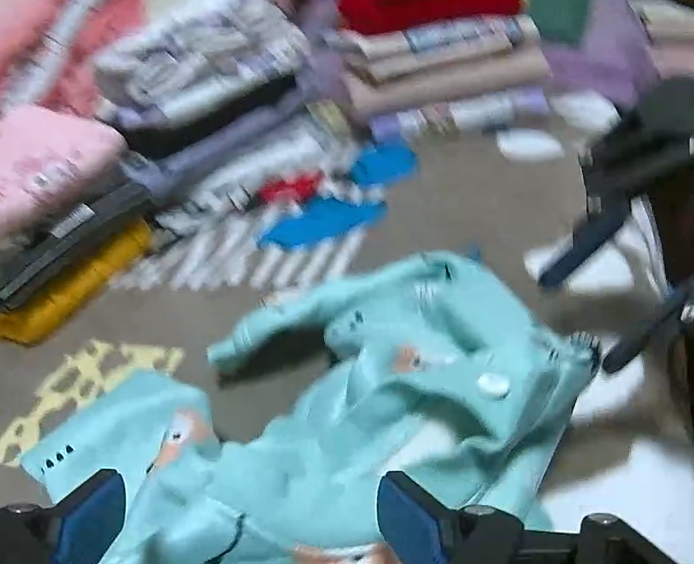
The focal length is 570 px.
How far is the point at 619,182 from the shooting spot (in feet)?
0.842

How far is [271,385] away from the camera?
36.0 cm

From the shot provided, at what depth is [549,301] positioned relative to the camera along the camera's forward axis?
37.5cm

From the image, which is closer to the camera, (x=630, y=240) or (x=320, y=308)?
(x=320, y=308)

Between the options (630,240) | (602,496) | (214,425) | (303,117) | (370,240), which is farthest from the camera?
(303,117)

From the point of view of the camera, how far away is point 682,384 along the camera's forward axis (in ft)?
0.970

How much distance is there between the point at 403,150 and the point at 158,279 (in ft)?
0.999

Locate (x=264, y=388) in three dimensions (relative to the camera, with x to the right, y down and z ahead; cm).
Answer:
(-5.3, 6.8, 35.8)

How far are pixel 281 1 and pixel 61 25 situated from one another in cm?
42.6

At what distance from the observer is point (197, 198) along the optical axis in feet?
2.149

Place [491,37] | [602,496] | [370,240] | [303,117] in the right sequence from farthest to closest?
[303,117] > [491,37] > [370,240] > [602,496]

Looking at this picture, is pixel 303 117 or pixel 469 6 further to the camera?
pixel 303 117

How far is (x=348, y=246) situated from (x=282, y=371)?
0.151 metres

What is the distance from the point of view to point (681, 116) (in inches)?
9.70

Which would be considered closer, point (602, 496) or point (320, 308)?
point (602, 496)

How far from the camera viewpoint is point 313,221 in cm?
53.2

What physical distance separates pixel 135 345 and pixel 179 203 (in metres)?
0.271

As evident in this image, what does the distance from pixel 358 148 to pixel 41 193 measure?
36.0 centimetres

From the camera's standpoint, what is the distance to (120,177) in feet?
1.770

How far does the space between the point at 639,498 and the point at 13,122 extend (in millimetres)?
629

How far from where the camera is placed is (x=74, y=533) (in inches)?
3.67

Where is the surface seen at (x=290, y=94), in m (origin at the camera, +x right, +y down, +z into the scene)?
(-0.064, -0.233, 0.675)

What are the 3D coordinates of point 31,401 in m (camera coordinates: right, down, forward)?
(-0.251, 0.092, 0.395)
